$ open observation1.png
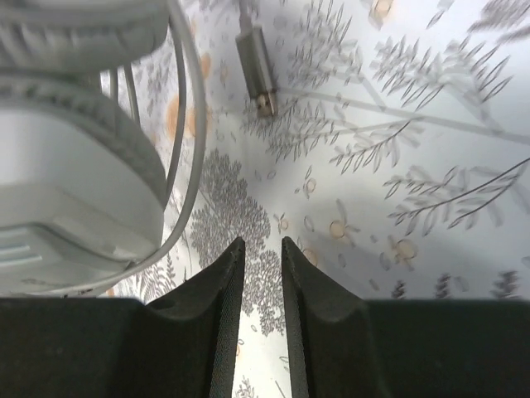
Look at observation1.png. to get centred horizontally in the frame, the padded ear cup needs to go right.
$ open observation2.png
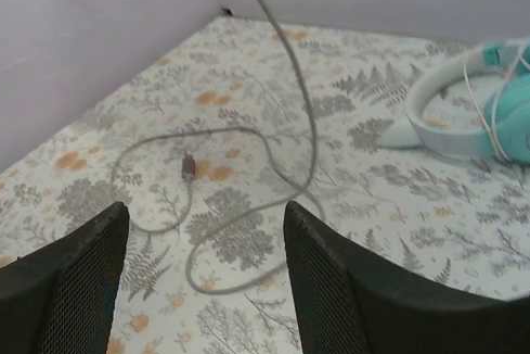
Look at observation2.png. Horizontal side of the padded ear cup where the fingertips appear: left
